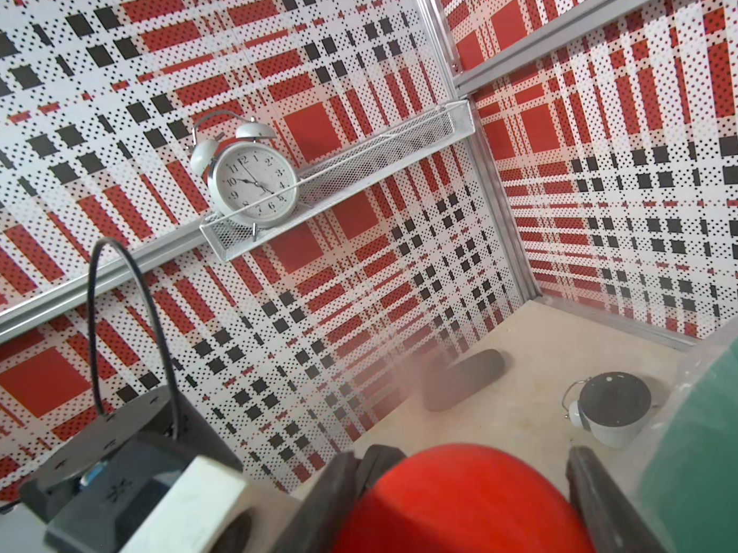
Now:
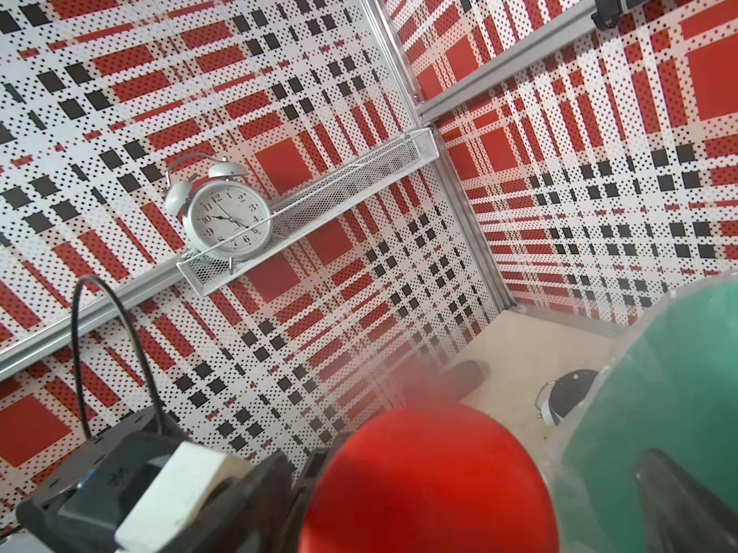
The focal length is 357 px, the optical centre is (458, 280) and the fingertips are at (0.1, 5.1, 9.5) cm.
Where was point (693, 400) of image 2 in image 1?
out of view
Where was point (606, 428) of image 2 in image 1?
[688, 456]
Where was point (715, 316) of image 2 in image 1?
out of view
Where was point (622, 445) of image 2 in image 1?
[700, 478]
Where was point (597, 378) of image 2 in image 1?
[674, 397]
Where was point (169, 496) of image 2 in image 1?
[173, 531]
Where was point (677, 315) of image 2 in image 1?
out of view
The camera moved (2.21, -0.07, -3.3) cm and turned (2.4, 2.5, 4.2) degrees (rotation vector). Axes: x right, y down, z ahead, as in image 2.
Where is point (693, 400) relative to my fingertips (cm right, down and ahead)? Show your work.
In image 1: out of view, so can't triangulate
Estimated depth ≈ 24.7 cm
Right of the camera ≈ 16.2 cm
Down from the camera ≈ 7.7 cm
Offset = (right, down, depth) - fingertips = (16.2, 7.7, 24.7) - (0.1, 5.1, 9.5) = (16.1, 2.6, 15.2) cm
Would the fingertips close on that exact spot? no
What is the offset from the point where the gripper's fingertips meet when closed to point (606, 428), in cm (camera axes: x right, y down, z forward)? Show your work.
In image 1: (688, 456)
Lens distortion: small
With the camera's turn undone = (688, 456) rotated by (-2.4, -2.5, -4.2) degrees = (684, 453)
Parallax in x = 684 - 606 = 78 px
Pixels from centre = 684 - 458 = 226 px
Depth = (focal length · move right - pixels from centre · move ahead) / parallax = (357 · 2.21 - 226 · (-3.3)) / 78 = (788.97 - (-745.8)) / 78 = 1534.77 / 78 = 19.7 cm
Right of the camera ≈ 8.1 cm
Down from the camera ≈ 7.6 cm
Offset = (right, down, depth) - fingertips = (8.1, 7.6, 19.7) - (0.1, 5.1, 9.5) = (8.0, 2.5, 10.2) cm
Would the fingertips close on that exact spot? no
